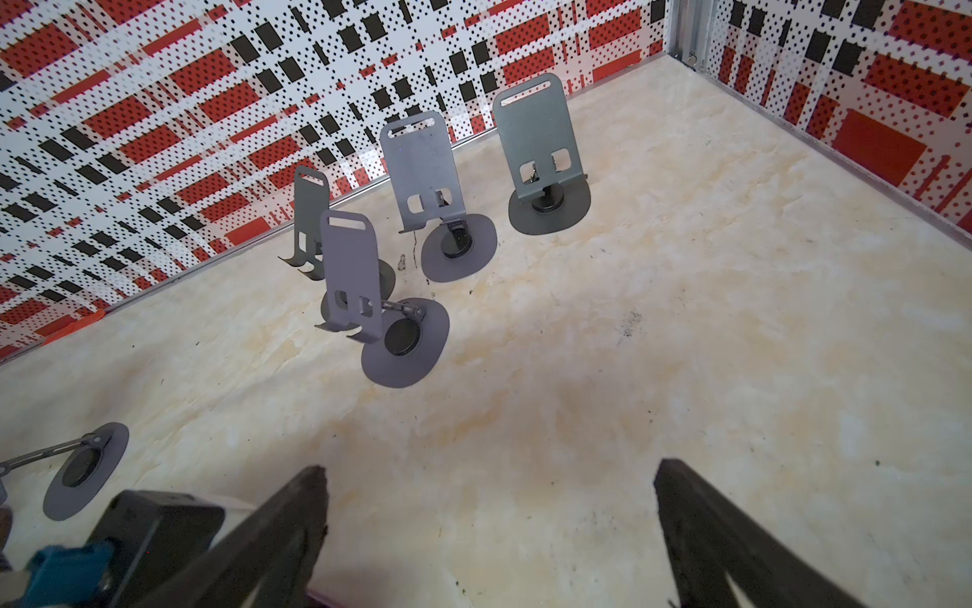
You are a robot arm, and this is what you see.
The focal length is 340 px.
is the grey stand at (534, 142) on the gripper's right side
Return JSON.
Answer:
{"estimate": true}
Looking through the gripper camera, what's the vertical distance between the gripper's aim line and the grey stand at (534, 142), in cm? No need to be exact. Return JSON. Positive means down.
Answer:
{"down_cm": -7}
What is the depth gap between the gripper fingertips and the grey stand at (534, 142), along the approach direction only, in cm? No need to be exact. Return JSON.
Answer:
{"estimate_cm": 24}
